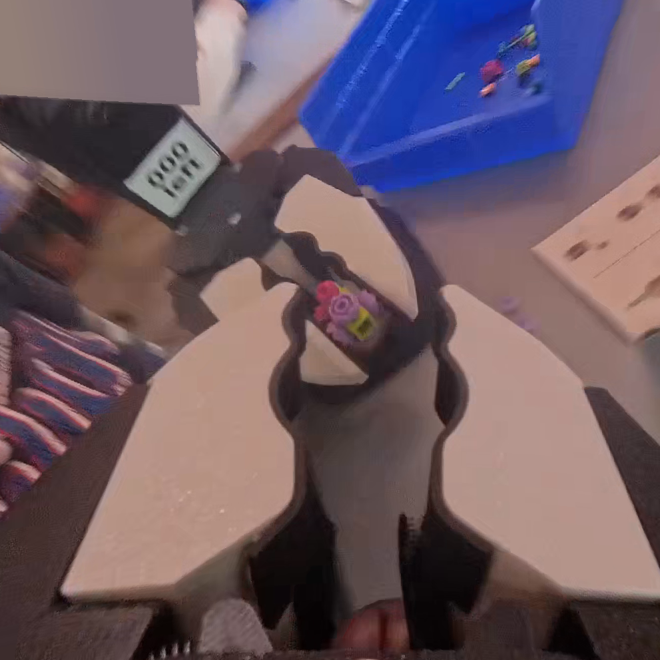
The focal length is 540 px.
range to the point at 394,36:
515 mm.
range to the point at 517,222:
350 mm.
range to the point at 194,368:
100 mm.
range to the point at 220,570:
67 mm.
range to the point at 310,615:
278 mm.
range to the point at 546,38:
304 mm.
